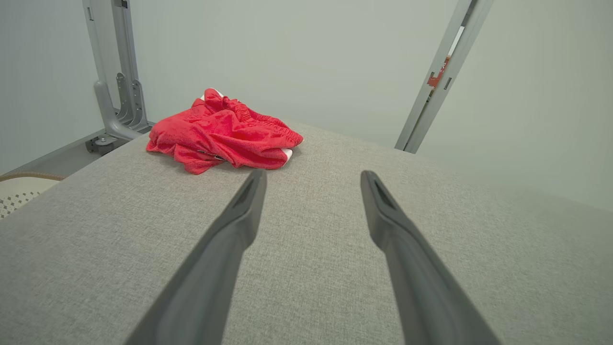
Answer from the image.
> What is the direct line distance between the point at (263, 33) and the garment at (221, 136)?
I get 53.0 cm.
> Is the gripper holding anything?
No, it's empty.
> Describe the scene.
A crumpled red piece of clothing with bits of white lies on a grey, fabric-like surface. Two dark gripper fingers reach in from the bottom, and pale walls with metal posts stand behind. Part of a cream perforated object shows at the left edge.
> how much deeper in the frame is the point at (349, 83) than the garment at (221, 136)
Just about 41.8 cm.
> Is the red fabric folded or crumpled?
The red fabric is crumpled in a loose heap.
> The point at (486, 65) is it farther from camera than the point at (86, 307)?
Yep.
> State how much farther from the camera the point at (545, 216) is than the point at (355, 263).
It's 13.7 cm farther away.
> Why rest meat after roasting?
Resting helps the meat keep its juices when it is sliced.
